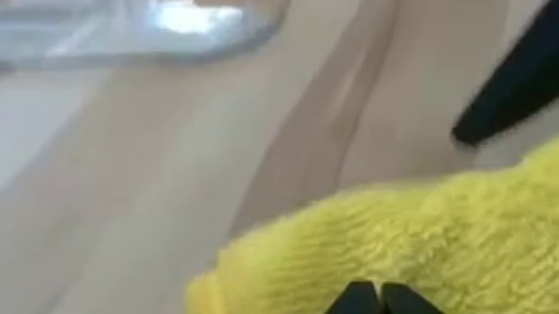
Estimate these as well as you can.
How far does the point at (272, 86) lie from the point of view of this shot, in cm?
20.7 cm
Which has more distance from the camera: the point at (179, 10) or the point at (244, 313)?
The point at (179, 10)
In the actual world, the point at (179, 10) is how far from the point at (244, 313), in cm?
17.5 cm
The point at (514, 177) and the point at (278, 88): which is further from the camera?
The point at (278, 88)
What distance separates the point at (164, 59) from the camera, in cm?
23.2 cm
